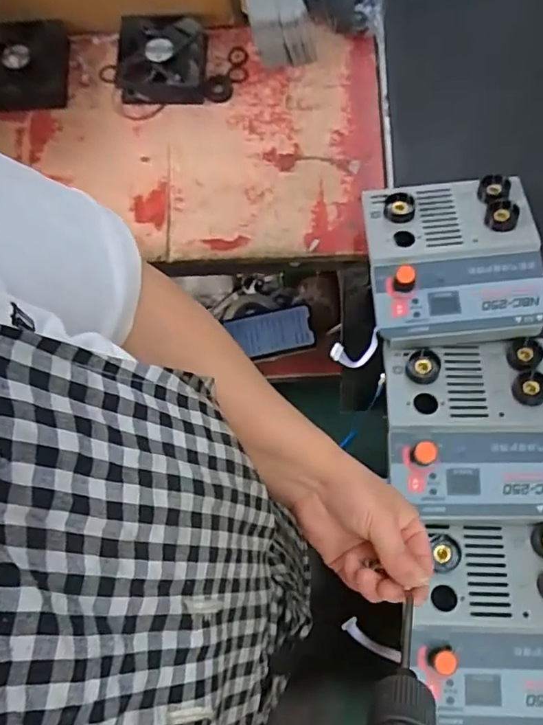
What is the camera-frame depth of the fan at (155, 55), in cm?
59.8
